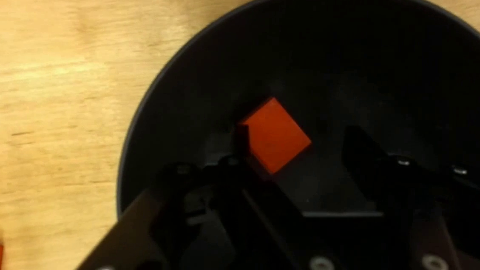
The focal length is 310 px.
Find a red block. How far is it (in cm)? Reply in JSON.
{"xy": [275, 136], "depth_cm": 16.7}
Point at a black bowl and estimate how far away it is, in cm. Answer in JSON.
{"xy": [334, 40], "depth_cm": 14.8}
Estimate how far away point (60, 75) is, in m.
0.18
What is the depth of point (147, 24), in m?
0.18
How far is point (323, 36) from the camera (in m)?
0.14
